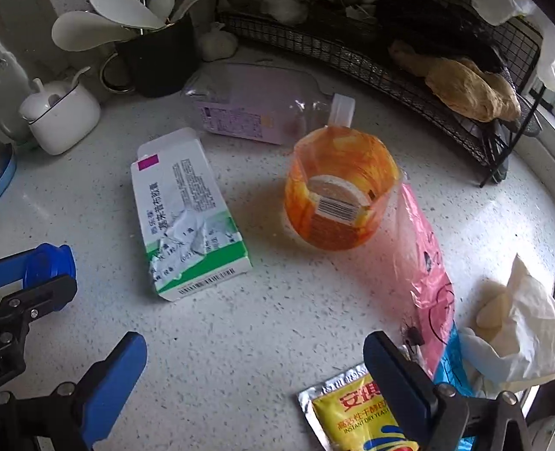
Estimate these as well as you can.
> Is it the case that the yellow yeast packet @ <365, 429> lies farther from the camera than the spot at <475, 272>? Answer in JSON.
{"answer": false}
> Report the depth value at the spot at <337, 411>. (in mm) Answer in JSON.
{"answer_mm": 122}
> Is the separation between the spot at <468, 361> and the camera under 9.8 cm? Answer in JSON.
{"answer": false}
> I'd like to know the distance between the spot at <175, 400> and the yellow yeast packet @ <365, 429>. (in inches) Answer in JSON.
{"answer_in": 4.7}
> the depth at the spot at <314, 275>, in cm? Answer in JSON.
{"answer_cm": 16.6}
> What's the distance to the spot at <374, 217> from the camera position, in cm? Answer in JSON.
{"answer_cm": 14.3}
